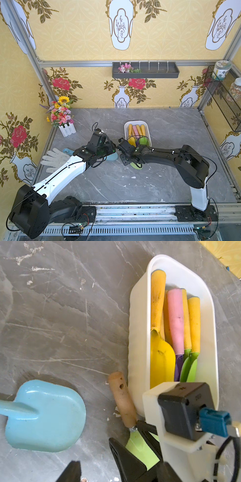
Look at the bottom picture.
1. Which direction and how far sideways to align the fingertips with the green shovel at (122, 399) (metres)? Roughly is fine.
The left/right displacement of the green shovel at (122, 399) relative to the tool tip is 0.01 m to the right.
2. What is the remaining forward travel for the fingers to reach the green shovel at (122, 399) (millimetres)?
The approach-axis offset between the TCP and the green shovel at (122, 399) is 136 mm.
